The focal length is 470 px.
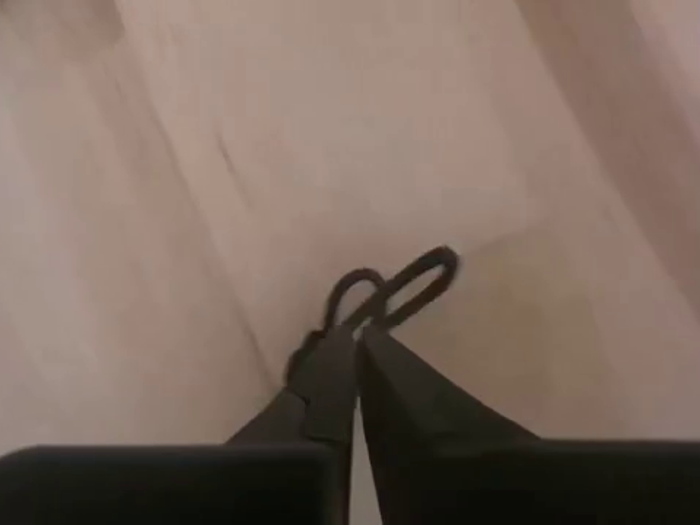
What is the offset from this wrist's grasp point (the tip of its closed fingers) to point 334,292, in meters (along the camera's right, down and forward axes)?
(-0.007, -0.010, 0.032)

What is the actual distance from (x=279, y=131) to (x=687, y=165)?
118 mm

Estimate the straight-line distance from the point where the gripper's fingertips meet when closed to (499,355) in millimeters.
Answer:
52

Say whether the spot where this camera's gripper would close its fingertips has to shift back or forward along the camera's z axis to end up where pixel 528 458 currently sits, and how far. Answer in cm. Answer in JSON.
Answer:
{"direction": "back", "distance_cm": 6.8}

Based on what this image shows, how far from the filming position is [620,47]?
0.467 feet

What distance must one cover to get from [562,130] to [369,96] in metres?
0.057

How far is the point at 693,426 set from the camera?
141 millimetres

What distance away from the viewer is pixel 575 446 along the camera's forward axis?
0.038 meters

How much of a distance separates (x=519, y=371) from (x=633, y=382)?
0.105 feet

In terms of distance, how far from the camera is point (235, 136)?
142mm

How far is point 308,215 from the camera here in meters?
0.141

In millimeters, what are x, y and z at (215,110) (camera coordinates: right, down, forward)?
(-42, -47, 142)

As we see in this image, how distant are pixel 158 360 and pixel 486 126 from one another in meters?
0.121

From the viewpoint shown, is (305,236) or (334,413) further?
(305,236)

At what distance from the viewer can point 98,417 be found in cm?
14.0

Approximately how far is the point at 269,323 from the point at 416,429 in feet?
0.268

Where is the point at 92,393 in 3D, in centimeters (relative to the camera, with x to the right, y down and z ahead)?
(-8.0, 4.1, 14.1)

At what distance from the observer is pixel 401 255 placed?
141mm

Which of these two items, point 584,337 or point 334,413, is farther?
point 584,337

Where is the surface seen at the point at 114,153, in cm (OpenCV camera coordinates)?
(-7.3, -3.4, 14.2)

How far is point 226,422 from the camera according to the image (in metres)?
0.140

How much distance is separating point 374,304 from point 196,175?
0.218 ft

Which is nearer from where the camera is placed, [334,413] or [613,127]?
[334,413]

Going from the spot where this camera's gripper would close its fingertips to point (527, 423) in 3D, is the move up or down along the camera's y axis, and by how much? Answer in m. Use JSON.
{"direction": "down", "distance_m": 0.027}

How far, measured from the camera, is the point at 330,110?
142mm
